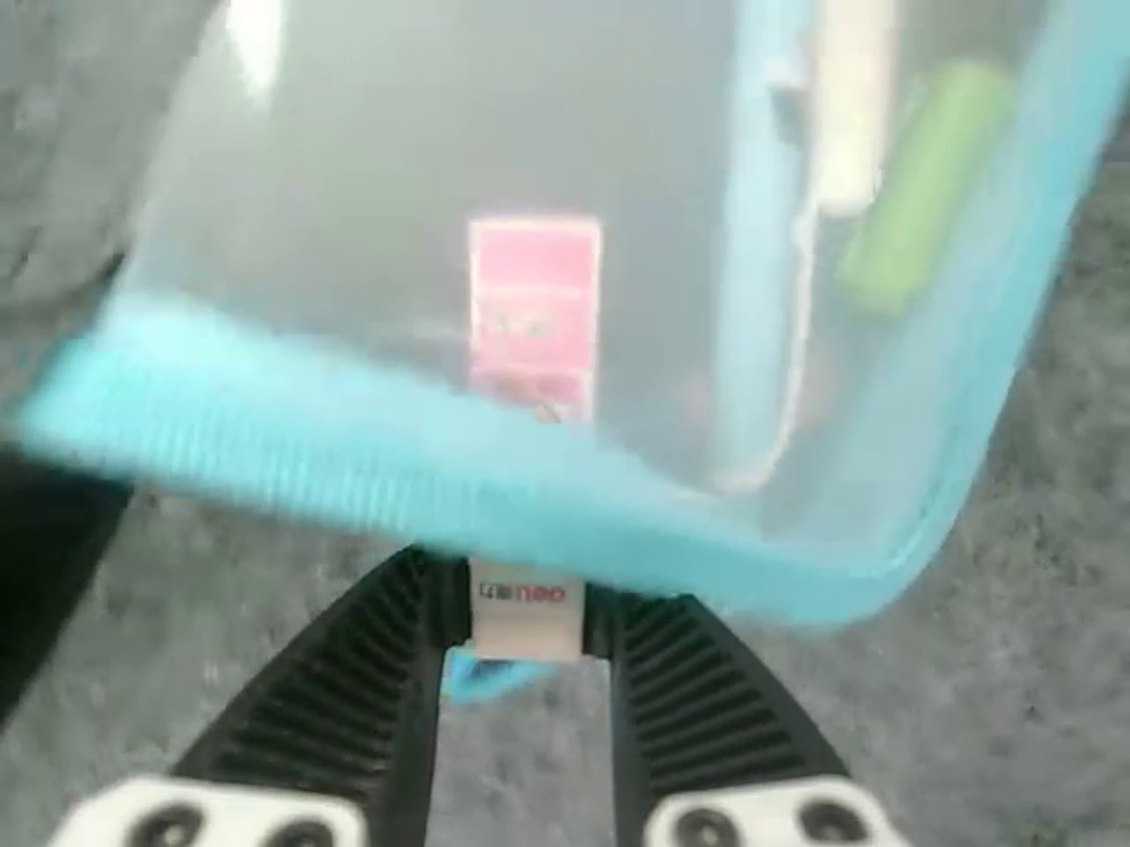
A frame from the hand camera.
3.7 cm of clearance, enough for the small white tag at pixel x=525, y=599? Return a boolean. True
